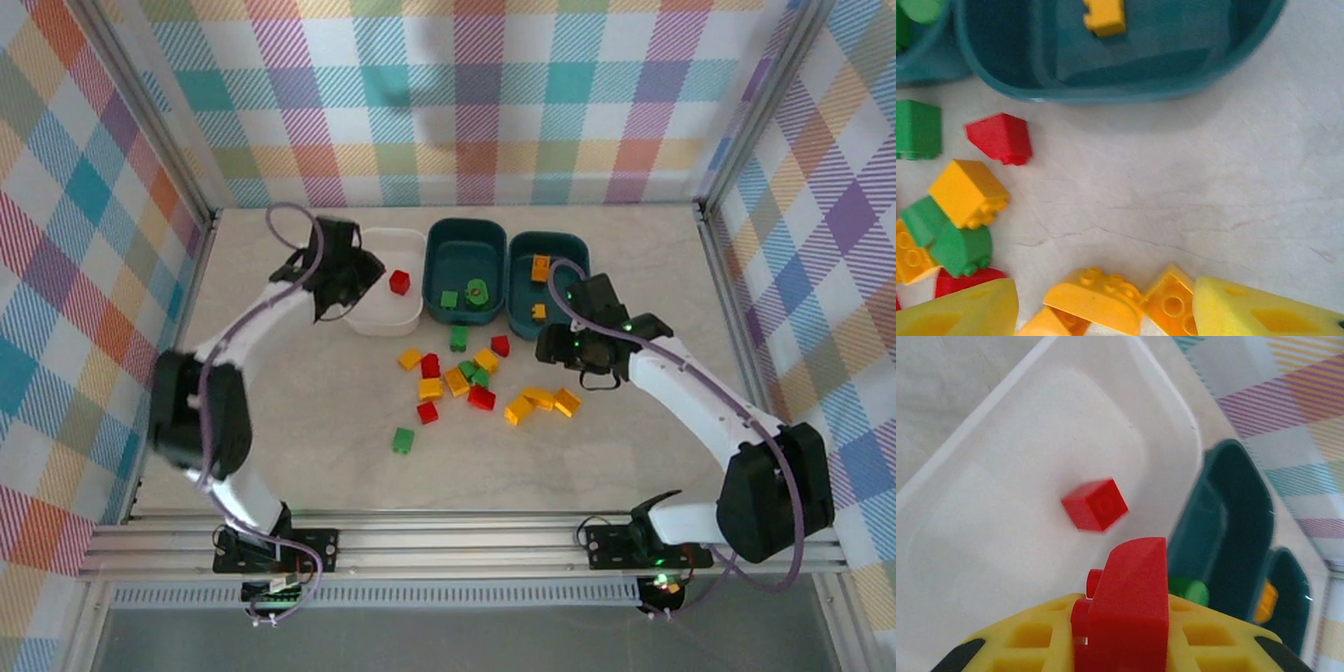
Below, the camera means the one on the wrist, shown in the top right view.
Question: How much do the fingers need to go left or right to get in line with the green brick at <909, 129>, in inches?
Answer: 5.6 left

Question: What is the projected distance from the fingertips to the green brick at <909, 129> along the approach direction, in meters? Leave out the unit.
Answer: 0.141

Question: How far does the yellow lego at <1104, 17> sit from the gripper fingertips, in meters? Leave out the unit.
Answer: 0.170

